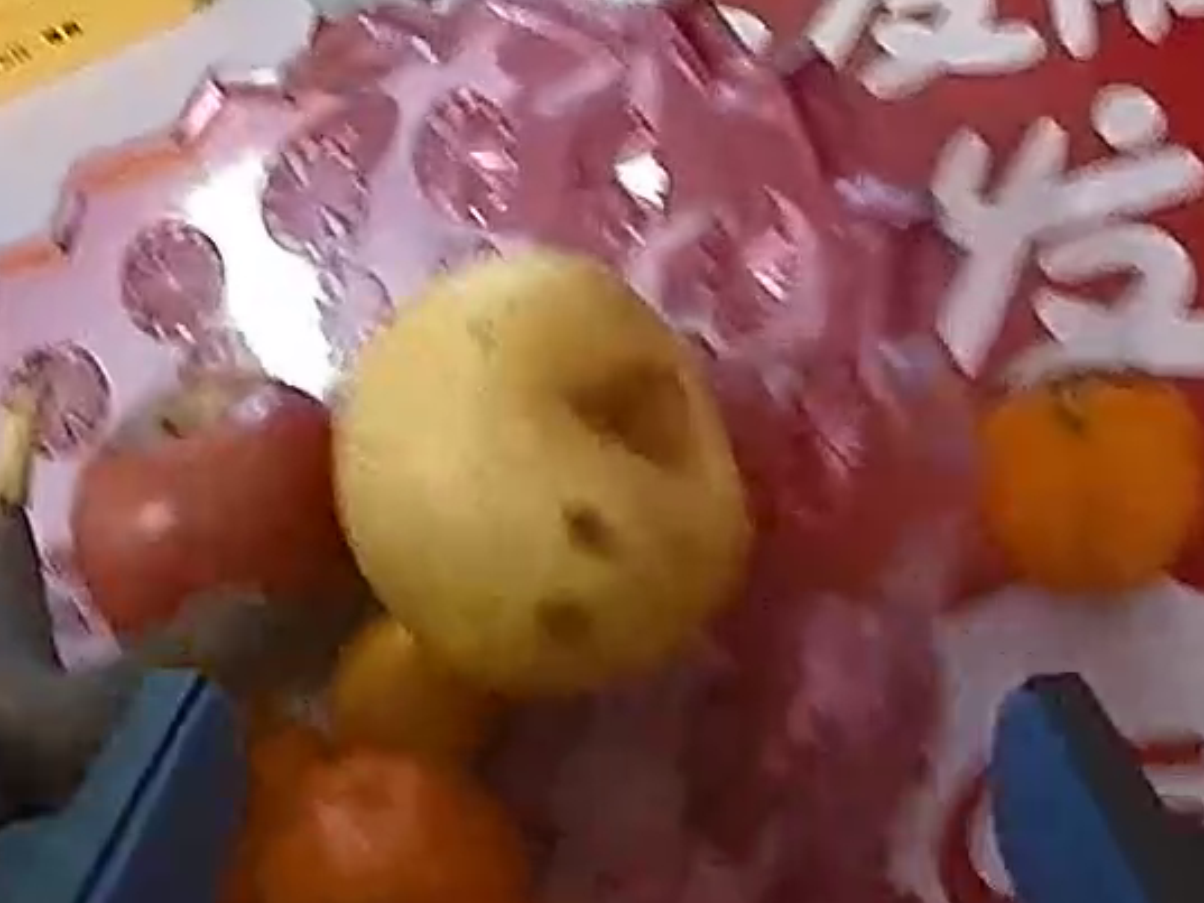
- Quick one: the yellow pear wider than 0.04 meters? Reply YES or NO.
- YES
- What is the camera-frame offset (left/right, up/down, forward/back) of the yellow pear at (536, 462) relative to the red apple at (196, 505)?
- right 0.071 meters, up 0.015 meters and back 0.061 meters
